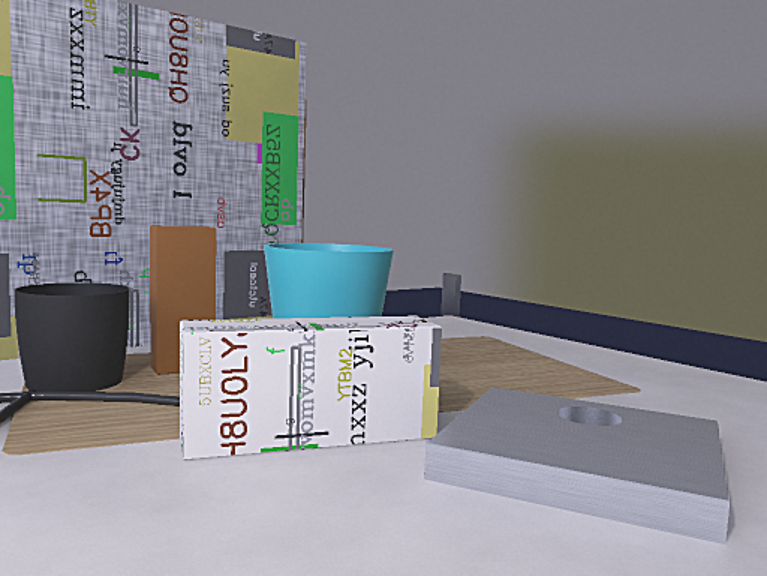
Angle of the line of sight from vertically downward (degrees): 83
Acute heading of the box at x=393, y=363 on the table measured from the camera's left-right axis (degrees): 20
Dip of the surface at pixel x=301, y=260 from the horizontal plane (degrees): 82
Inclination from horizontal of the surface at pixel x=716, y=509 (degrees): 90
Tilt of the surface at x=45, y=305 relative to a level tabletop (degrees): 89
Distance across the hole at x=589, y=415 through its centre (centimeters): 3
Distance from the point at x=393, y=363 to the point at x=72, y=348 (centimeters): 20
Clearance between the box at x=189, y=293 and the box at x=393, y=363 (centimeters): 13
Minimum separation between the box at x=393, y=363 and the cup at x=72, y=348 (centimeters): 10
